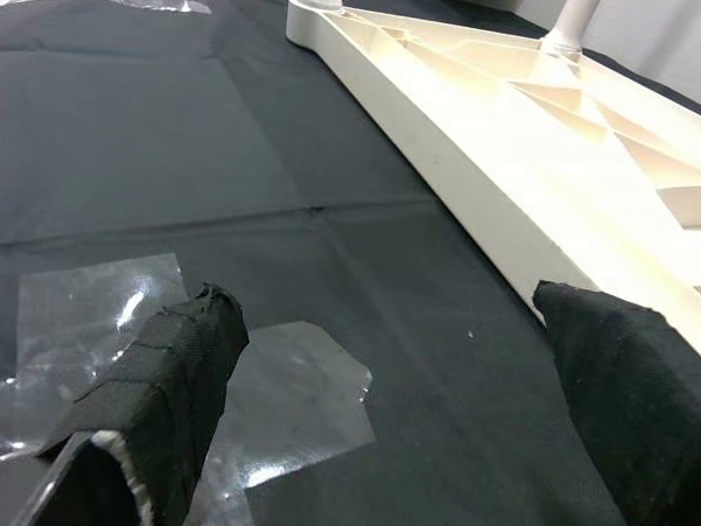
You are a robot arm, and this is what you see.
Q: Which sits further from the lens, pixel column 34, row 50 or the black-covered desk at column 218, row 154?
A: Pixel column 34, row 50
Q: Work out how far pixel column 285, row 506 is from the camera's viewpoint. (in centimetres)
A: About 12.3 cm
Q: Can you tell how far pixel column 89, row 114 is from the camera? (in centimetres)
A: About 24.9 cm
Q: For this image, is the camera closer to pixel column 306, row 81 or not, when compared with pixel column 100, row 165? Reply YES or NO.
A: NO
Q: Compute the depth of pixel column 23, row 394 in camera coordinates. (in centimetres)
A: About 13.2 cm
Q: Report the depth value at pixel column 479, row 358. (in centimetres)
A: About 18.1 cm
